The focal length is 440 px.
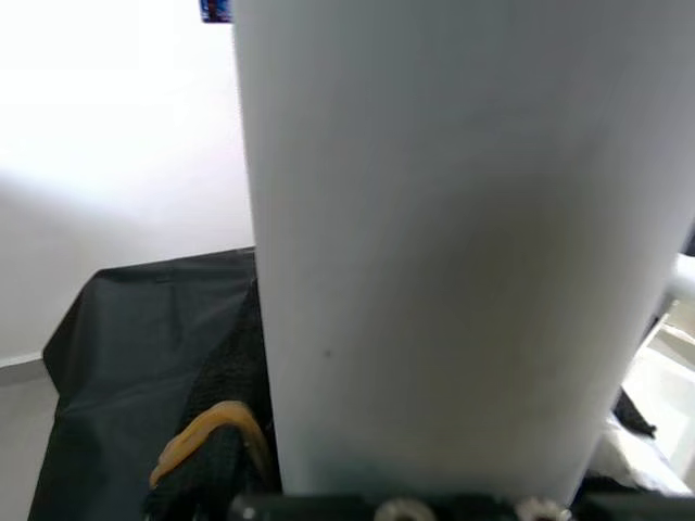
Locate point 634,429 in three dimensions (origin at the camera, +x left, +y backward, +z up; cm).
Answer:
(-4.7, -7.1, -2.9)

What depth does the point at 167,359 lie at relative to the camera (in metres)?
0.296

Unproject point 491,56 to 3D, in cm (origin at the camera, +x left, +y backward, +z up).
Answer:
(-1.4, -4.2, 1.9)

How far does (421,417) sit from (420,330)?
1.4 centimetres

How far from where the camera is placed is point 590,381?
0.060 metres

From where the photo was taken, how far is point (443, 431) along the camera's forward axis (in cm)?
6.1

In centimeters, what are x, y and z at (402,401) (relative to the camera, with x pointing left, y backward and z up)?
(-0.8, -6.0, -2.0)

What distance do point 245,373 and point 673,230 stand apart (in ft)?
0.204

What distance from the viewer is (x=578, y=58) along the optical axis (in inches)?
1.64

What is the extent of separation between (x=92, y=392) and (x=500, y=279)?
0.292 meters

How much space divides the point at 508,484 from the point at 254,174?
59mm

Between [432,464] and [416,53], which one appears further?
[432,464]

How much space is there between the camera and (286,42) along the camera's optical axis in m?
0.047

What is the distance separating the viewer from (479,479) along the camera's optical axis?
0.065 meters

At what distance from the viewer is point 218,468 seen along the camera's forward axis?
6.6 centimetres

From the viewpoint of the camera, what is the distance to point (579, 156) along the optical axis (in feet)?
0.149

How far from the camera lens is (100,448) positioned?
0.237m

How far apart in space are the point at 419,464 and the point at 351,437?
11 mm

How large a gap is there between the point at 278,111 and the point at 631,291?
4.9cm
